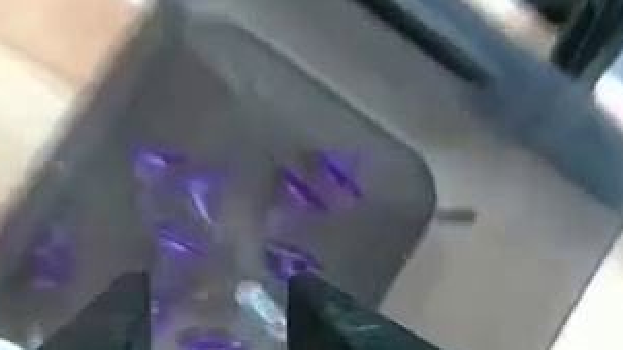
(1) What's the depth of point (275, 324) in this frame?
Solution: Seen from the camera, point (275, 324) lies at a depth of 24.2 cm.
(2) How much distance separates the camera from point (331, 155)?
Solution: The z-distance from the camera to point (331, 155) is 25.2 cm.
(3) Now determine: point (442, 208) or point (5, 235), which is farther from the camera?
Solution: Out of point (442, 208) and point (5, 235), the one further from the camera is point (442, 208).
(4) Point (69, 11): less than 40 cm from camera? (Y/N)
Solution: Y
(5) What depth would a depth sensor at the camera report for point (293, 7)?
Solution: The range from the camera to point (293, 7) is 25.7 cm.
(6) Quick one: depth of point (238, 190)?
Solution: The estimated depth of point (238, 190) from the camera is 24.1 cm.
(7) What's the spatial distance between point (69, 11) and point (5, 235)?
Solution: The distance from point (69, 11) to point (5, 235) is 8.4 cm.
